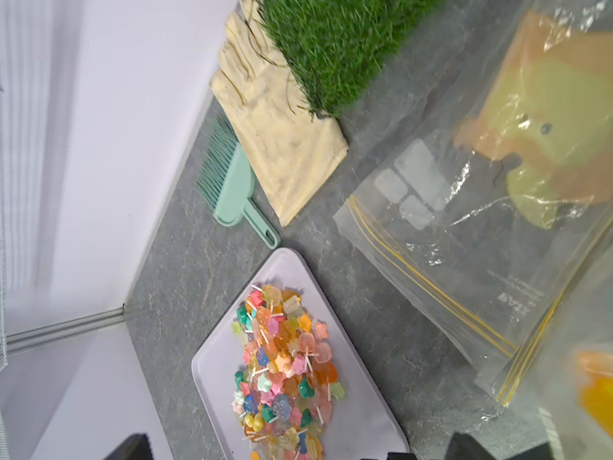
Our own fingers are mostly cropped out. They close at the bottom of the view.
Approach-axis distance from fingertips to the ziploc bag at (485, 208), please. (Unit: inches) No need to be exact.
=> roughly 8 in
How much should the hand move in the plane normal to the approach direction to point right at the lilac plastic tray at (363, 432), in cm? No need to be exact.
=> right: 7 cm, down: 24 cm
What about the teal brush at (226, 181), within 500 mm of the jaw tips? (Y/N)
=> Y
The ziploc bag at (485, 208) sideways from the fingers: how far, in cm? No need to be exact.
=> right: 15 cm
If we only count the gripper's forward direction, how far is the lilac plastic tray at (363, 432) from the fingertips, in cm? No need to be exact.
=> roughly 20 cm
